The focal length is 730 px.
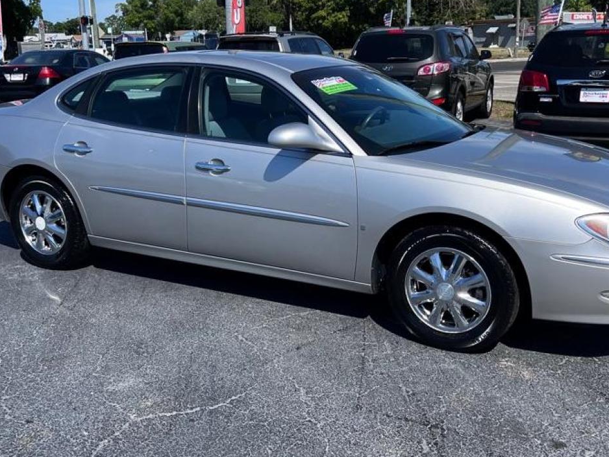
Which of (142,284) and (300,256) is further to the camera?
(142,284)

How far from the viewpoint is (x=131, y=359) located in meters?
3.92

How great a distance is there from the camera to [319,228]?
4.10m

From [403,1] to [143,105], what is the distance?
66.0 metres

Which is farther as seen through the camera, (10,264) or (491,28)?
(491,28)

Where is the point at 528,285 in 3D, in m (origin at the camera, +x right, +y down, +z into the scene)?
(1.14, 0.29, 3.69)

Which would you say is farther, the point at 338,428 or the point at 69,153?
the point at 69,153

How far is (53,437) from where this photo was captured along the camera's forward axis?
318cm

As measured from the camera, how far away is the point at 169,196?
4577 millimetres

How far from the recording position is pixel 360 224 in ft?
13.1

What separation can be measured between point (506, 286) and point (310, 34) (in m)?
11.7

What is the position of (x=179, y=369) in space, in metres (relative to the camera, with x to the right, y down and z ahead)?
(-0.65, 0.73, 3.80)

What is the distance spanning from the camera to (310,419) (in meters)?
3.29

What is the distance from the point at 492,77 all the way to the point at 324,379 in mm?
11475

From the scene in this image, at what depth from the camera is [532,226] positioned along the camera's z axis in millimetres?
3559

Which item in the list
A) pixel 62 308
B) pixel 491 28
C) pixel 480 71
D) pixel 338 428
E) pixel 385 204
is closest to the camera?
pixel 338 428

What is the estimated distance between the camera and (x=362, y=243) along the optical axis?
13.1 feet

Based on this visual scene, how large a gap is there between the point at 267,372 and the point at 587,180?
1959 mm

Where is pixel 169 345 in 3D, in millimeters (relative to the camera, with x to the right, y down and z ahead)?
(-754, 649, 4084)

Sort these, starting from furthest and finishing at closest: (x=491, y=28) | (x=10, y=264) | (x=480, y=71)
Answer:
(x=491, y=28)
(x=480, y=71)
(x=10, y=264)

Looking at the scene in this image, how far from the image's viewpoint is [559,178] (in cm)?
377

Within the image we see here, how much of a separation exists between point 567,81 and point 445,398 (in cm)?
552

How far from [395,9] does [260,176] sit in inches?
2634
